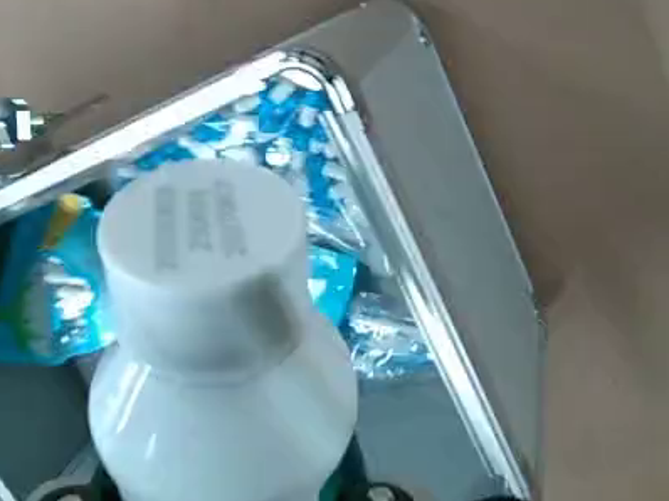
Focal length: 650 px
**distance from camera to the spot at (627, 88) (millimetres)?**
Around 245 mm.

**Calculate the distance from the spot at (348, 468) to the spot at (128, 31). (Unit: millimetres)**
Around 241 mm.

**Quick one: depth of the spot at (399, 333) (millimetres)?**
Around 288 mm.

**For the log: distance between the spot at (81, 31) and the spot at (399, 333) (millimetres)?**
Around 205 mm.

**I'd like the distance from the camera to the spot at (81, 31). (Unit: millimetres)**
Around 297 mm.

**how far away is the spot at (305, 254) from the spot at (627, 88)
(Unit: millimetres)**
Around 199 mm.

